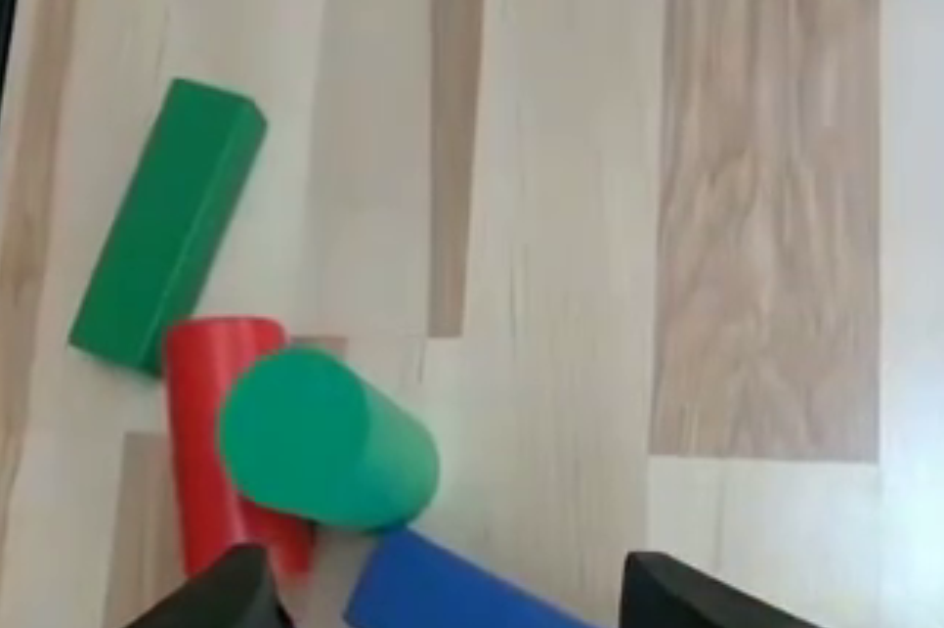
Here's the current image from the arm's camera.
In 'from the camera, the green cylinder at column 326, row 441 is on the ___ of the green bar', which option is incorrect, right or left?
left

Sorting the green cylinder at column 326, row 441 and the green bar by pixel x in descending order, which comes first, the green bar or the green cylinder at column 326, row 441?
the green cylinder

